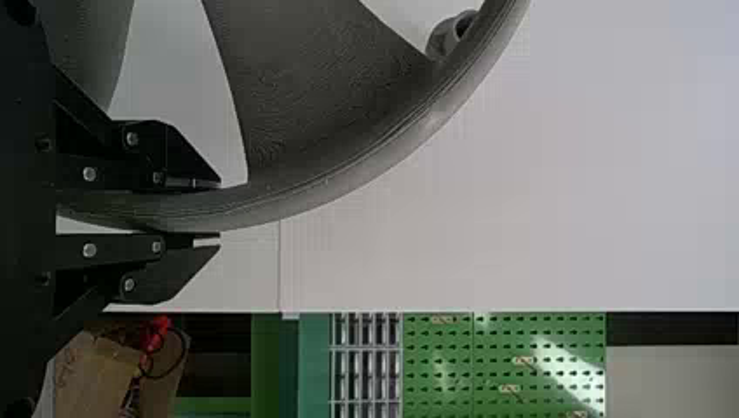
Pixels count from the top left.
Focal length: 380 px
### How far is the point at (129, 89) from me, looking through this camera in meters? Just the number.
0.451

### Give the depth of the point at (509, 255) relative to the camera. (Unit: meters) Just the number.
0.463

### I'd like to know which is nearer the camera: the point at (286, 370) or the point at (220, 206).
point at (220, 206)

### distance camera the point at (159, 256)
(Unit: meters) Just the number.
0.118

### Tell me how far into the scene the point at (119, 239) sits, measured from the camera. (Unit: meters) Just the number.
0.103

### How far apart, point to point, are the point at (129, 89) and the point at (220, 206) in meters? Just the number.
0.435

### How far is the point at (159, 256) away from the point at (119, 239) in meters? Just the number.
0.017

### What distance is the point at (121, 279) from the camera at in meters? Just the number.
0.107

